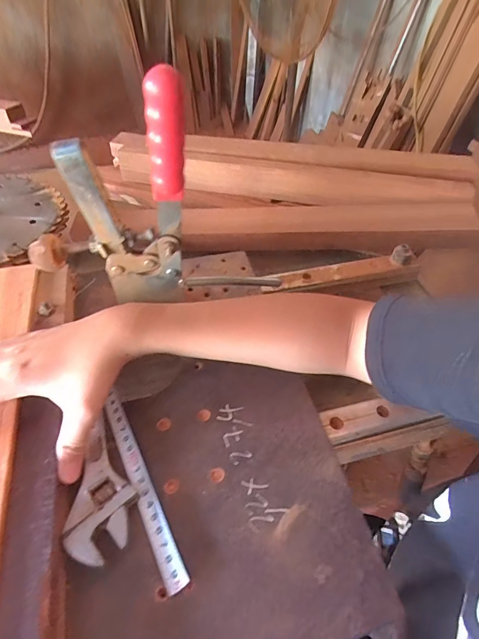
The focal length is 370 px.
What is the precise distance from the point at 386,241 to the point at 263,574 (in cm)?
45.4

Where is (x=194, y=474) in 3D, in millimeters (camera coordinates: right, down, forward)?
(-36, 125, 302)

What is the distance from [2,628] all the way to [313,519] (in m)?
0.204

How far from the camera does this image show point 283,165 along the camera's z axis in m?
0.623

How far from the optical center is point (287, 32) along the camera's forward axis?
6.470 feet

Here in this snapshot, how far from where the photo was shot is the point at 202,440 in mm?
323

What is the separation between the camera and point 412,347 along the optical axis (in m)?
0.300

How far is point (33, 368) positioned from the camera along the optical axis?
288 mm

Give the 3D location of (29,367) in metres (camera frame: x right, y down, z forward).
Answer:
(-0.162, 0.037, 0.289)

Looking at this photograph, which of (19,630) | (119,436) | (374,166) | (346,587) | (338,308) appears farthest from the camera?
(374,166)

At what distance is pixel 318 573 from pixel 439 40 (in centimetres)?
149.9

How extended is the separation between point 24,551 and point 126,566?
0.066m

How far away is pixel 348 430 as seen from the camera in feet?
1.155

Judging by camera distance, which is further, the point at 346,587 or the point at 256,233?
the point at 256,233

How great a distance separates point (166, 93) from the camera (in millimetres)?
243

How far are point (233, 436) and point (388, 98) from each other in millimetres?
1648

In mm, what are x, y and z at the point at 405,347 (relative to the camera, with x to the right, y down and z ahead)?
(136, 23, 306)

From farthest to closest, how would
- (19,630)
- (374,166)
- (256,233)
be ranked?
(374,166) > (256,233) > (19,630)

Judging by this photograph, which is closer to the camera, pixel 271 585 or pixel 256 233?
pixel 271 585

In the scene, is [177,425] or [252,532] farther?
[177,425]

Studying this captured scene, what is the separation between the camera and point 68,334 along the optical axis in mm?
308

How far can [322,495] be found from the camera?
29.1cm

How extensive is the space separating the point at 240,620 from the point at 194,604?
31 millimetres
